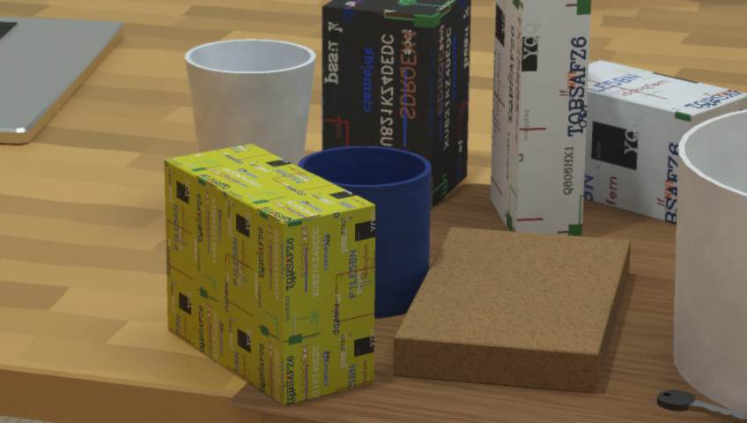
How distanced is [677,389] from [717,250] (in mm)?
79

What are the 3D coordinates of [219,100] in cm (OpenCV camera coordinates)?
(-9.2, -6.6, 137.3)

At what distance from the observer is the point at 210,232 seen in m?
1.192

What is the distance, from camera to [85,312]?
4.199 feet

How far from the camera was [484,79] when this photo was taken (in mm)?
1742

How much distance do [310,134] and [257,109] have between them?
0.233 m

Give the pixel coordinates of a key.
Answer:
(691, 403)

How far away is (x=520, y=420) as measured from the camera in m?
1.145

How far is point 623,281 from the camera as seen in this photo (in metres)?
1.301

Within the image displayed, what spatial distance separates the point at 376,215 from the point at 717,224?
20.4 cm

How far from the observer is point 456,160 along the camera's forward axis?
1489mm

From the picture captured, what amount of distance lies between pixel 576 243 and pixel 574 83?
0.101 m

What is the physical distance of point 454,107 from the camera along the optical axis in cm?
147.0

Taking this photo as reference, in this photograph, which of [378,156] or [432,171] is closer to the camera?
[378,156]

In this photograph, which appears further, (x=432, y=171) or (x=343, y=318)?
(x=432, y=171)

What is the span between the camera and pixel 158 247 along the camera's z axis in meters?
1.382

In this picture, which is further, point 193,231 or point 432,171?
point 432,171

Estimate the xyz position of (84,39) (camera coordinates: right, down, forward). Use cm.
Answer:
(-22.6, -13.5, 179.9)
